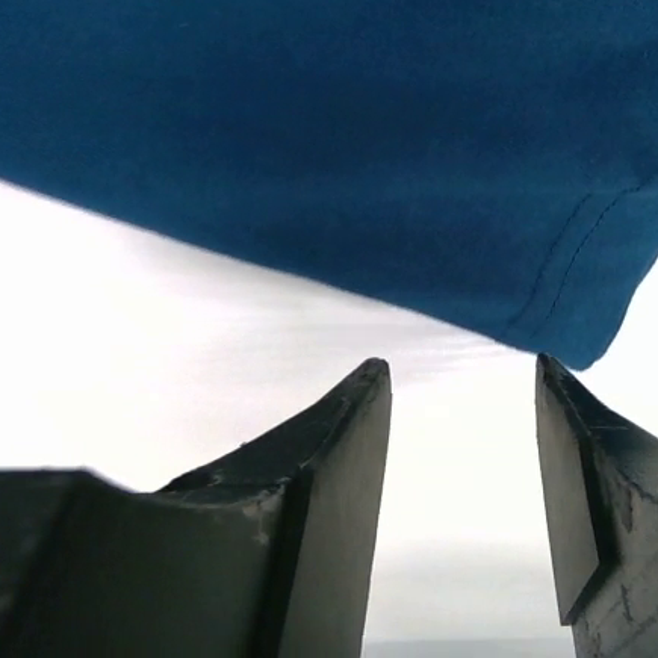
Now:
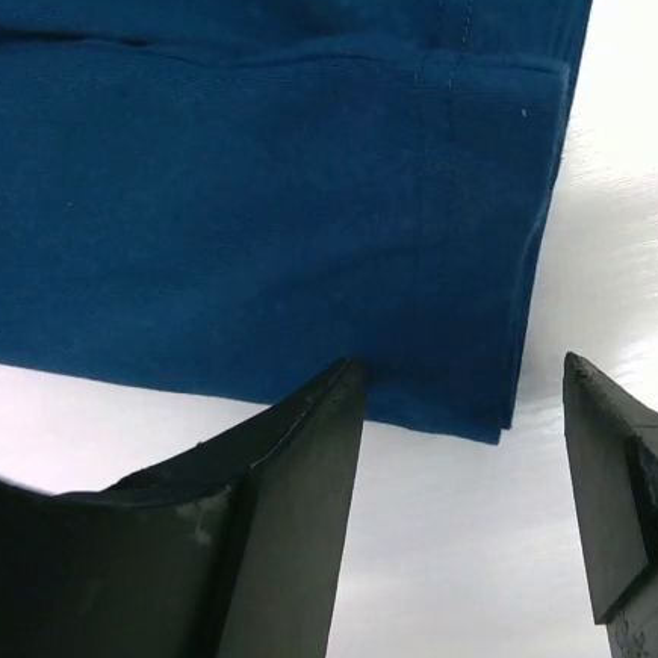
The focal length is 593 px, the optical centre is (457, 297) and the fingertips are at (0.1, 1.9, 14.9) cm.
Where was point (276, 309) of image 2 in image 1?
[410, 207]
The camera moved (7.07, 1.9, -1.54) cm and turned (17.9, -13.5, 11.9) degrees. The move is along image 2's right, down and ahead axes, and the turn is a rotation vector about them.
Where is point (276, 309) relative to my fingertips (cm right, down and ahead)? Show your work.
Same point in image 1: (410, 207)
Lens distortion: small
With the camera's turn undone = (410, 207) rotated by (-17.9, 13.5, -11.9) degrees = (553, 390)
Parallax in x = 553 − 276 = 277 px
Pixels from centre = 553 − 457 = 96 px
Depth = (focal length × move right − pixels from centre × move ahead) / parallax = (593 × 7.07 − 96 × (-1.54)) / 277 = (4192.51 − (-147.84)) / 277 = 4340.35 / 277 = 15.7 cm
Right of the camera = (x − centre x) × depth / focal length = (276 − 457) × 15.7 / 593 = -4.8 cm
Down from the camera = (y − centre y) × depth / focal length = (309 − 297) × 15.7 / 593 = 0.3 cm
From the fingertips = (right, down, depth) − fingertips = (-4.8, 0.3, 15.7) − (0.1, 1.9, 14.9) = (-4.9, -1.6, 0.8) cm
If I closed now, would that point be between the fingertips? no
